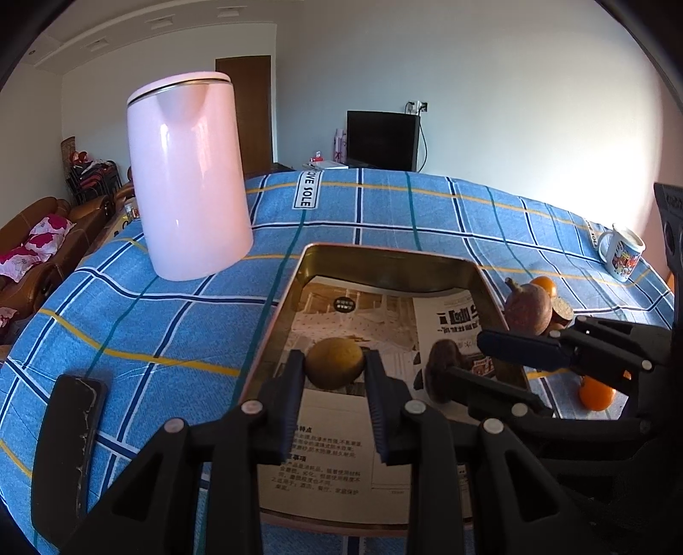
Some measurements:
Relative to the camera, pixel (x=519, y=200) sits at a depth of 37.3 centimetres.
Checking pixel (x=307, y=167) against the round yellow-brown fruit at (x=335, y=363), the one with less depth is the round yellow-brown fruit at (x=335, y=363).
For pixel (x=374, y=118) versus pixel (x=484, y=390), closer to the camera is pixel (x=484, y=390).
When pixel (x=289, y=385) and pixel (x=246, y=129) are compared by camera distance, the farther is pixel (x=246, y=129).
